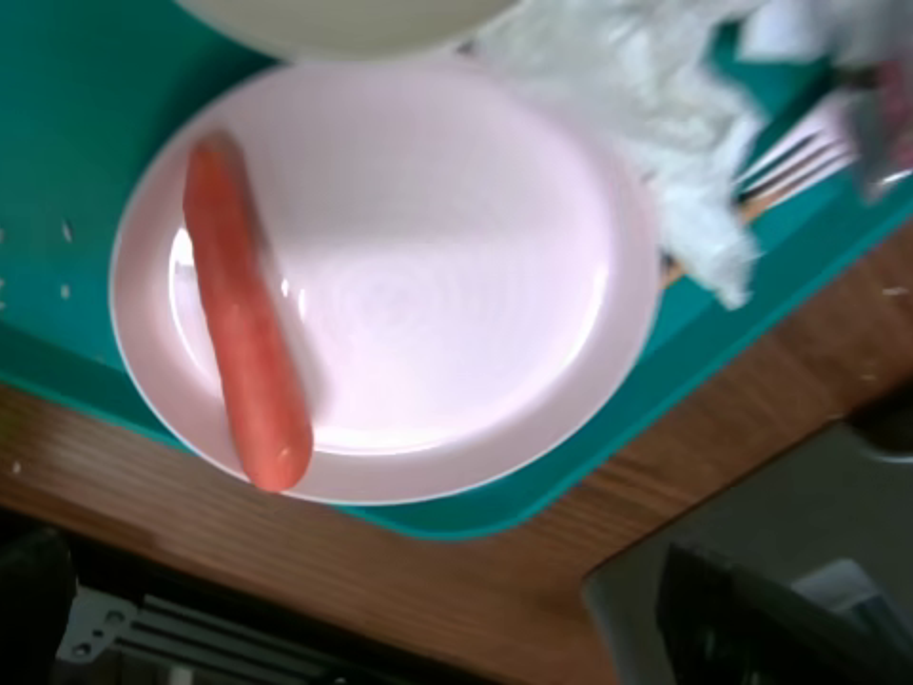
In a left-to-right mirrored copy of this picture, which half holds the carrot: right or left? right
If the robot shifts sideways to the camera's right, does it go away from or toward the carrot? away from
